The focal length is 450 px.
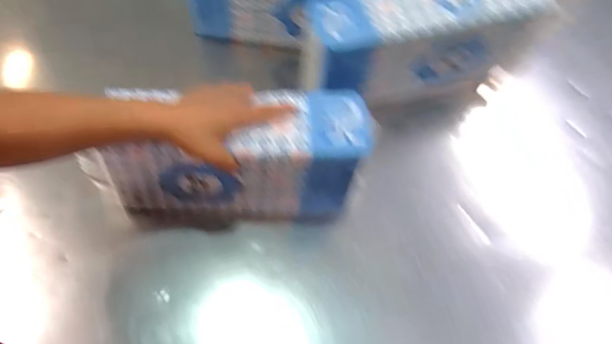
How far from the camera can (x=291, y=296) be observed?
65.5cm

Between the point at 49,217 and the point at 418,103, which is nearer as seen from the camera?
the point at 49,217

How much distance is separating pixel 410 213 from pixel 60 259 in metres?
0.483

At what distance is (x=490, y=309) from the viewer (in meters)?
0.638

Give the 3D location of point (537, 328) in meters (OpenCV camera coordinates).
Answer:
(0.274, 0.189, 0.624)

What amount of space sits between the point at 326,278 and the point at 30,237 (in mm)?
419

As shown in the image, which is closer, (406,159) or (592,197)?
(406,159)

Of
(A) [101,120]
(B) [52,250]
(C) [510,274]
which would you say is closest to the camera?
(A) [101,120]

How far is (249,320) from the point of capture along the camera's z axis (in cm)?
63.3

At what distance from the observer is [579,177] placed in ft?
2.514

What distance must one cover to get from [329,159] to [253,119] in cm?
9.5

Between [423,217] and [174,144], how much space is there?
36.6 centimetres

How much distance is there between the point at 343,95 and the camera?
0.556m

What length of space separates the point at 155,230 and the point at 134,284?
7.9cm

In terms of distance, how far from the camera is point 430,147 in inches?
27.07

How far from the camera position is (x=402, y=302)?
65.3 cm

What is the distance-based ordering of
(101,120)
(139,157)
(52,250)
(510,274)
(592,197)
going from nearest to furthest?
(101,120) → (139,157) → (52,250) → (510,274) → (592,197)

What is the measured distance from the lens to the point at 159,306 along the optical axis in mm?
579

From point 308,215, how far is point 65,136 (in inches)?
13.33

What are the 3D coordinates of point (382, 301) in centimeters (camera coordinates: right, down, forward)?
(9.8, 17.5, 65.5)

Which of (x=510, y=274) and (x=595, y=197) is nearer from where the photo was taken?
(x=510, y=274)

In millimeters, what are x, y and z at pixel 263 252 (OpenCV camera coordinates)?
(-63, 114, 647)

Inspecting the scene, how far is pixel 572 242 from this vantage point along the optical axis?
725 millimetres
